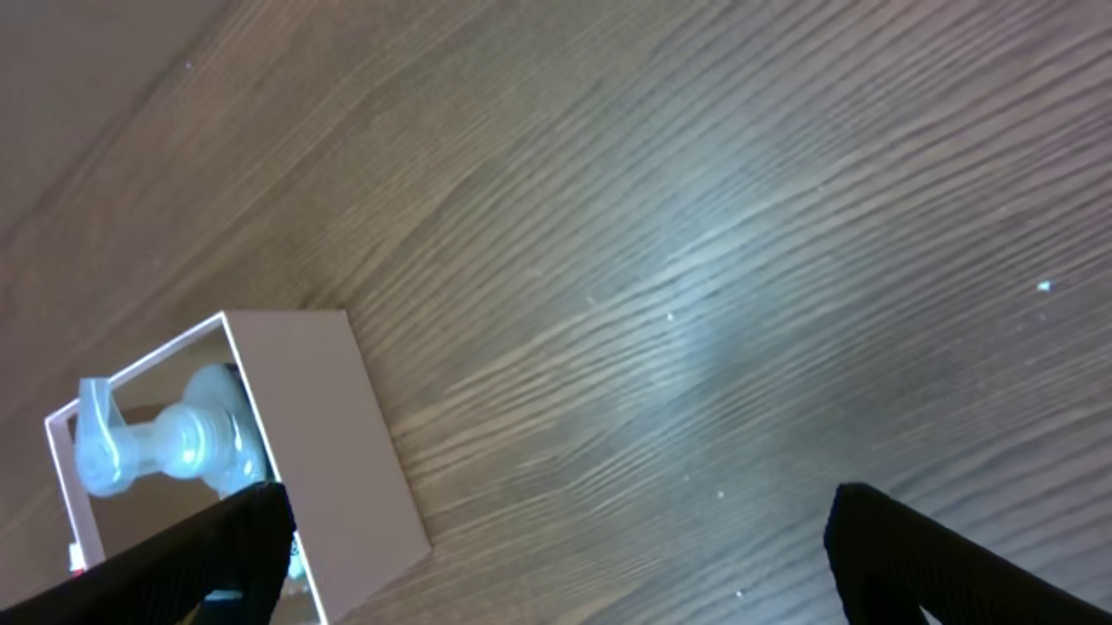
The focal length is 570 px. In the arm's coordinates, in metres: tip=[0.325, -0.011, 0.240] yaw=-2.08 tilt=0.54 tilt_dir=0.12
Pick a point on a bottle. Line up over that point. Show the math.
Bottle: at (165, 441)
Where the gripper would land: (694, 368)
Error right in the image: about -0.260 m
Error up in the image: about -0.037 m
Image right, in the arm's axes = (cos(yaw), sin(yaw)) = (cos(-2.08), sin(-2.08)) = (-0.487, -0.873)
Image up, in the arm's axes = (-sin(yaw), cos(yaw)) = (0.873, -0.487)
Move = error right * image right + error up * image up = -0.260 * (-0.487, -0.873) + (-0.037) * (0.873, -0.487) = (0.094, 0.245) m
New position = tip + move = (0.325, -0.011) + (0.094, 0.245) = (0.419, 0.234) m
Length of the move = sqrt(0.094^2 + 0.245^2) = 0.262 m
Lined up before moving (within 0.02 m)? 0.262 >= 0.02, so no
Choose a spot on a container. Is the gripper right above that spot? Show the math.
Container: at (339, 436)
Where the gripper would land: (694, 368)
Error right in the image: about -0.218 m
Error up in the image: about -0.049 m
Image right, in the arm's axes = (cos(yaw), sin(yaw)) = (cos(-2.08), sin(-2.08)) = (-0.487, -0.873)
Image up, in the arm's axes = (-sin(yaw), cos(yaw)) = (0.873, -0.487)
Move = error right * image right + error up * image up = -0.218 * (-0.487, -0.873) + (-0.049) * (0.873, -0.487) = (0.063, 0.214) m
New position = tip + move = (0.325, -0.011) + (0.063, 0.214) = (0.388, 0.203) m
Length of the move = sqrt(0.063^2 + 0.214^2) = 0.223 m
Lined up (within 0.02 m)? 0.223 >= 0.02, so no
